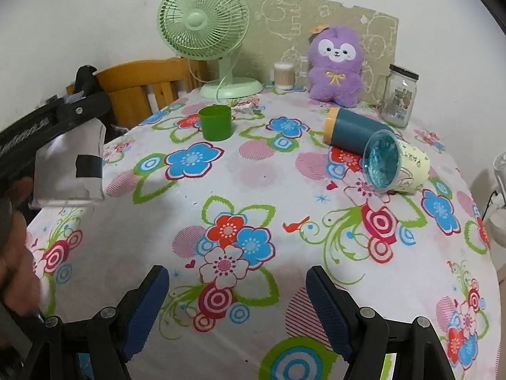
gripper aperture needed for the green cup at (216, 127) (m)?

0.048 m.

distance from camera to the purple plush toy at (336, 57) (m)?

0.359 m.

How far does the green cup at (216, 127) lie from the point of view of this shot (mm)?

312 mm.

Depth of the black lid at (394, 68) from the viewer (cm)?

28.6 cm.

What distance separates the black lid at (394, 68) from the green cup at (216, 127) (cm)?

40.9 cm.

